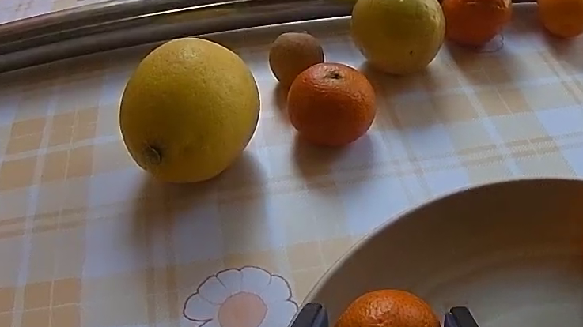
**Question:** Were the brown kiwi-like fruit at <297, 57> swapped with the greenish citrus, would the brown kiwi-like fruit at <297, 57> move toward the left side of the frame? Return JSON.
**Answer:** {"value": "no"}

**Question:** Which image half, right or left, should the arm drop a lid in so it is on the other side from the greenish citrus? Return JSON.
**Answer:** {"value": "left"}

